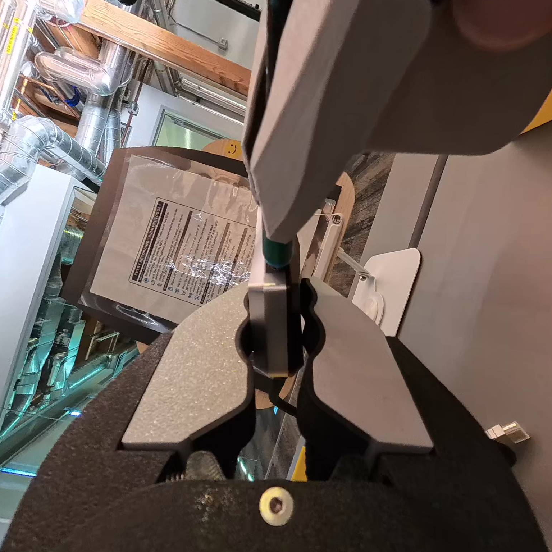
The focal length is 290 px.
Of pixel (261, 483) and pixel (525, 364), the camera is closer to pixel (261, 483).
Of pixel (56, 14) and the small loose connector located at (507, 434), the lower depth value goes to the small loose connector located at (507, 434).
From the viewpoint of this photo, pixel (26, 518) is 4.7 centimeters away.
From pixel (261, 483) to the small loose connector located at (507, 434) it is 24.6 centimeters.
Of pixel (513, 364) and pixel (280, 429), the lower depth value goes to pixel (513, 364).
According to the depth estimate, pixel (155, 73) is 417.8 centimeters from the camera.
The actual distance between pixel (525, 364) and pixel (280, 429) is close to 303.0 centimeters.
